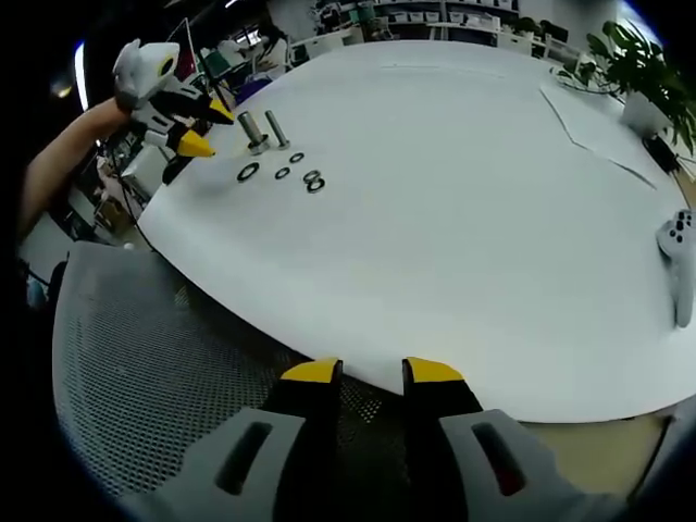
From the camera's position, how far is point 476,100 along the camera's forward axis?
0.847 ft

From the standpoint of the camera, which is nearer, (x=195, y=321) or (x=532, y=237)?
(x=532, y=237)

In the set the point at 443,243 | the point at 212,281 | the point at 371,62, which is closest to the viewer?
the point at 443,243

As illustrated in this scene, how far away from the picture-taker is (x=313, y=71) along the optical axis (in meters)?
0.54

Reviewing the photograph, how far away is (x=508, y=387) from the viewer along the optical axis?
0.10 metres

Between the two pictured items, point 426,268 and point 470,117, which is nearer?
point 426,268

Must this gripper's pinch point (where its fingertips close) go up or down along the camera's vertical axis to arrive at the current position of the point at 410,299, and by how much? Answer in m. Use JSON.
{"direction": "up", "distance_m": 0.030}

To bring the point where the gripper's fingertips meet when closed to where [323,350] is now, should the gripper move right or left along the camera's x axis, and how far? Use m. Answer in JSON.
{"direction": "left", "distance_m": 0.035}

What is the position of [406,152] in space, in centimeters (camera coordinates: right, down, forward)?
(4.7, -11.0, 21.5)

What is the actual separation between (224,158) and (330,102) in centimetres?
21.2

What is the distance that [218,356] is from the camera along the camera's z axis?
148mm

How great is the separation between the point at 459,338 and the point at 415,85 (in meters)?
0.41

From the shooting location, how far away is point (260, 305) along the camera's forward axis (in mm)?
164

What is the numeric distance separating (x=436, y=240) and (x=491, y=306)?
6.0cm

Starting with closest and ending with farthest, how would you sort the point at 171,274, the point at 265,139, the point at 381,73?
the point at 171,274 → the point at 265,139 → the point at 381,73

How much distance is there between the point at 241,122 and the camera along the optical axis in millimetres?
244

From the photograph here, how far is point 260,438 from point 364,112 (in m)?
0.36

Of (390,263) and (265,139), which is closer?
(390,263)

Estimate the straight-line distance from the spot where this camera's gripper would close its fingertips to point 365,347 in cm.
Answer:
1.0

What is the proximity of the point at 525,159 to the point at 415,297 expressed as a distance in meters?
0.20

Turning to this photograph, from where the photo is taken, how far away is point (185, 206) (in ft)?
0.94

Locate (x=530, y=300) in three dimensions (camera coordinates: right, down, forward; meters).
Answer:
(0.113, 0.027, 0.121)

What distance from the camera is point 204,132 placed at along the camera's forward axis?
0.49 m

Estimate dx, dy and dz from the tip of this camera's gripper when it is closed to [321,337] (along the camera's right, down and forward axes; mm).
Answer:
(-37, -5, 14)

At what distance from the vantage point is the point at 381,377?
0.397 feet

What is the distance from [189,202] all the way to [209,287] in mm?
204

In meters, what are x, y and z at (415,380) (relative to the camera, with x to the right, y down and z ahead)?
(0.024, 0.053, 0.089)
